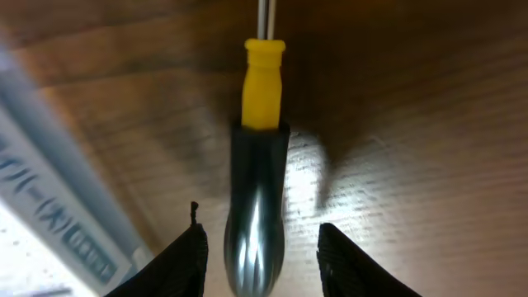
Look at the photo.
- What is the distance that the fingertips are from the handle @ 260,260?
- I estimate 0.9 centimetres.
